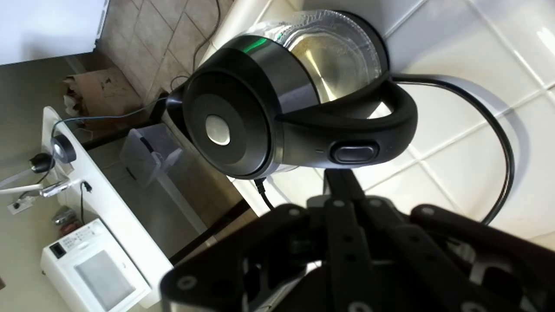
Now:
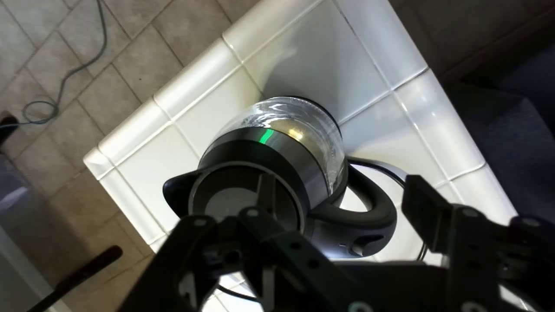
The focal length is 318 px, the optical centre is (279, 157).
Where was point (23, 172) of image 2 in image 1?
[178, 137]
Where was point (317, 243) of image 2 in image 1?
[293, 150]
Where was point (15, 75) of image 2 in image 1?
[163, 57]
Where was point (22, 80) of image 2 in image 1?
[168, 61]
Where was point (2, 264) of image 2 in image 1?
[173, 208]
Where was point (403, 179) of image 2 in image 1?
[474, 95]
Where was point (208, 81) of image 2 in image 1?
[251, 15]
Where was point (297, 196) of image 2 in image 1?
[261, 100]
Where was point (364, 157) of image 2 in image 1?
[421, 73]
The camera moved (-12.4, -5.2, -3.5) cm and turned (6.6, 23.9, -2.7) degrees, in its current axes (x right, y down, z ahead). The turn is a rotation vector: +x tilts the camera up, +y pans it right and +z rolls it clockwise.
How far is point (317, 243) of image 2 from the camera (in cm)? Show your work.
Same point in image 1: (293, 150)
Lens distortion: small
With the camera's turn undone = (293, 150) rotated by (-6.6, -23.9, 2.7) degrees = (154, 185)
Shift in x = 154 - 317 = -163 px
Pixels from centre = 154 - 279 = -125 px
Depth = (focal length · move right - pixels from centre · move ahead) / shift = (318 · (-12.4) - (-125) · (-3.5)) / (-163) = (-3943.2 - 437.5) / (-163) = -4380.7 / (-163) = 26.9 cm
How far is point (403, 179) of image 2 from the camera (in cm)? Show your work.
Same point in image 1: (474, 95)
Lens distortion: small
With the camera's turn undone = (474, 95) rotated by (-6.6, -23.9, 2.7) degrees = (322, 144)
Shift in x = 322 - 403 = -81 px
Pixels from centre = 322 - 279 = 43 px
Depth = (focal length · move right - pixels from centre · move ahead) / shift = (318 · (-12.4) - 43 · (-3.5)) / (-81) = (-3943.2 - (-150.5)) / (-81) = -3792.7 / (-81) = 46.8 cm
